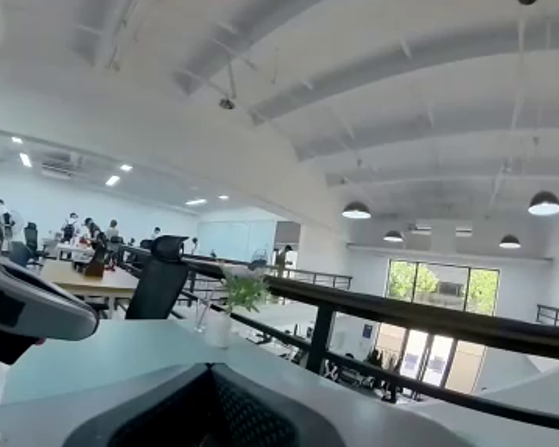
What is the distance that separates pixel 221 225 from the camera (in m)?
5.39

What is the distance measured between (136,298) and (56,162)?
17.796 ft

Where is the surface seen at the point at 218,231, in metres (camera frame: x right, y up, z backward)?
(-1.397, -0.170, -5.338)

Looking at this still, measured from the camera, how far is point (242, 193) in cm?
446.3

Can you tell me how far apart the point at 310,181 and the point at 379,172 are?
1.59 metres

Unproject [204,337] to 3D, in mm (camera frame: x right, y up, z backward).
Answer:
(-264, -428, -780)

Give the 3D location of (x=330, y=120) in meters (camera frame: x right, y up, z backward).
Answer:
(0.975, 1.845, -4.257)

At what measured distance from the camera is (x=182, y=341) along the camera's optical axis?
0.69m

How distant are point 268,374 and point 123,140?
11.396 ft

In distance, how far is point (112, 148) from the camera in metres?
2.67

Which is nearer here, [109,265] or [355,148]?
[109,265]

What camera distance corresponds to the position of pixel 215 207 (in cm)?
545.3

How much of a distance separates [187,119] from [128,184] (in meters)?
2.42

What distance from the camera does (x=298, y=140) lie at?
16.507 feet

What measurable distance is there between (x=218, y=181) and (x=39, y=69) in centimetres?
325.7

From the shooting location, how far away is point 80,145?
2325 mm

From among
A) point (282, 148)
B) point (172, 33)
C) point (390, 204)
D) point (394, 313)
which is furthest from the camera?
point (390, 204)

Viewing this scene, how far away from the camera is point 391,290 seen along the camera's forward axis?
6454mm

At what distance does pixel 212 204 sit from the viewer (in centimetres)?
540.8

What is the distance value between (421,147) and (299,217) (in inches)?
115.82

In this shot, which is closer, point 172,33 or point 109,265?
point 109,265

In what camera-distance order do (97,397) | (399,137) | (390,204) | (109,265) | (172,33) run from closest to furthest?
1. (97,397)
2. (109,265)
3. (172,33)
4. (399,137)
5. (390,204)

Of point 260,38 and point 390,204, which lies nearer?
point 260,38
